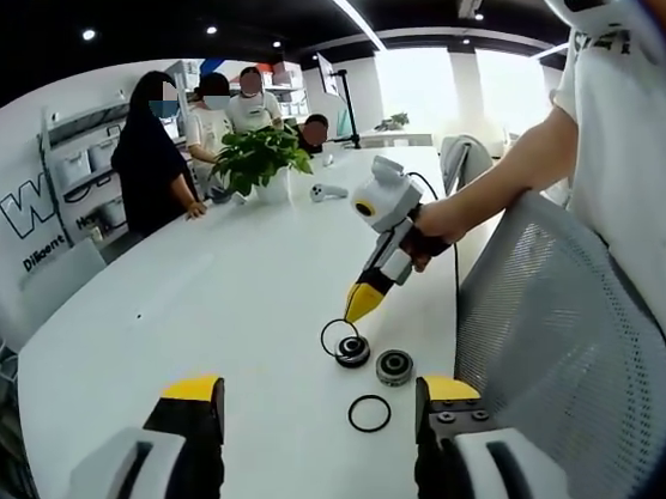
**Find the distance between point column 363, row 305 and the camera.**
The depth is 0.268 m.

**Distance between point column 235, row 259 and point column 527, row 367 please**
approx 0.591 m

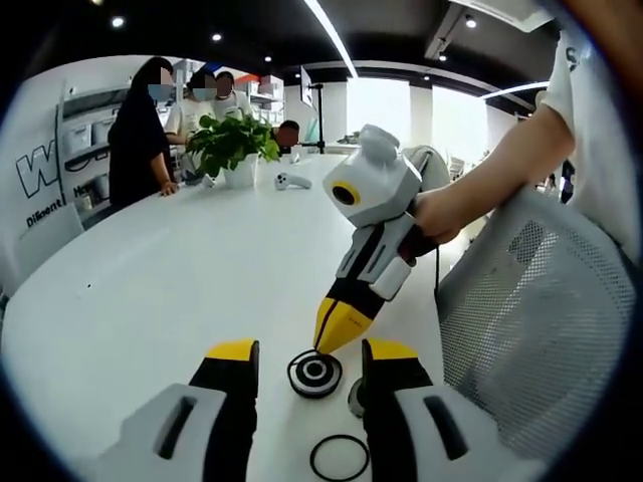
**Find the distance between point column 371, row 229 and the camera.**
The depth is 0.205 m.

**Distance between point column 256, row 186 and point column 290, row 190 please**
approx 0.171 m

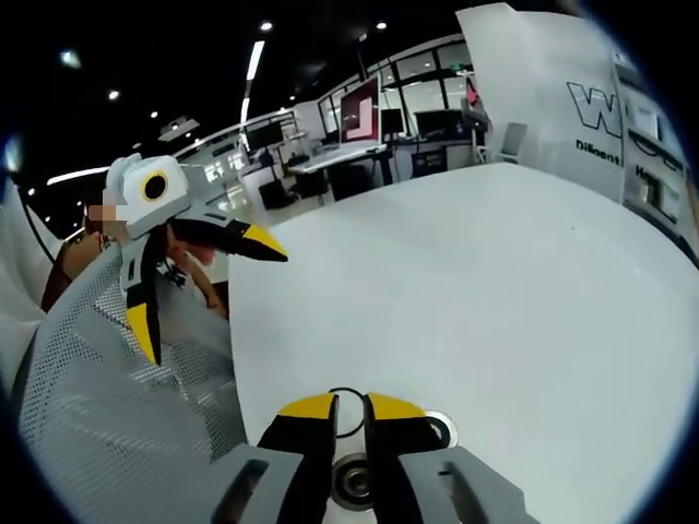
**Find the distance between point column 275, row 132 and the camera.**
The depth is 2.773 m.

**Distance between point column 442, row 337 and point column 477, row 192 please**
approx 0.464 m

